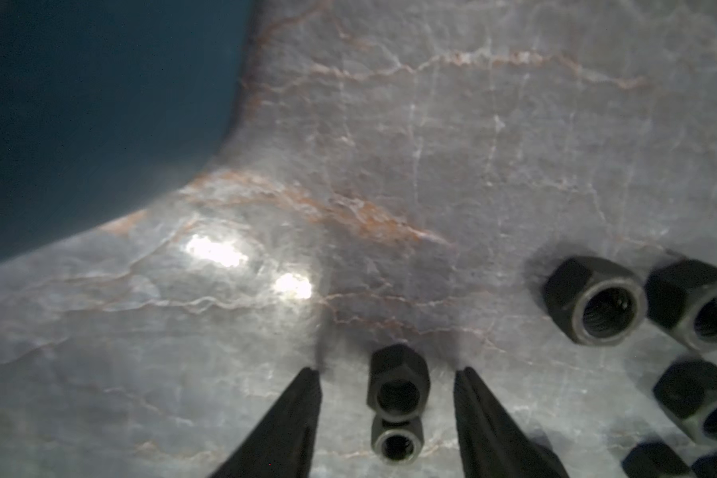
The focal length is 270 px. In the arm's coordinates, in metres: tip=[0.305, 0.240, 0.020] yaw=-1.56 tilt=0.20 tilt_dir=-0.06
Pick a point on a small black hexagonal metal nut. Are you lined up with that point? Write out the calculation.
Small black hexagonal metal nut: pixel (399, 377)
Where the gripper would land: (384, 386)
Gap right in the image ≈ 0.005 m
Gap up in the image ≈ 0.008 m
Image right, in the arm's axes = (cos(yaw), sin(yaw)) = (cos(-1.56), sin(-1.56)) = (0.011, -1.000)
Image up, in the arm's axes = (-sin(yaw), cos(yaw)) = (1.000, 0.011)
Move = gap right × image right + gap up × image up = 0.005 × (0.011, -1.000) + 0.008 × (1.000, 0.011) = (0.008, -0.005) m
New position = tip + move = (0.305, 0.240) + (0.008, -0.005) = (0.313, 0.235) m
Distance to move = √(0.008² + (-0.005)²) = 0.009 m
Lined up (within 0.02 m)? 0.009 < 0.02, so yes
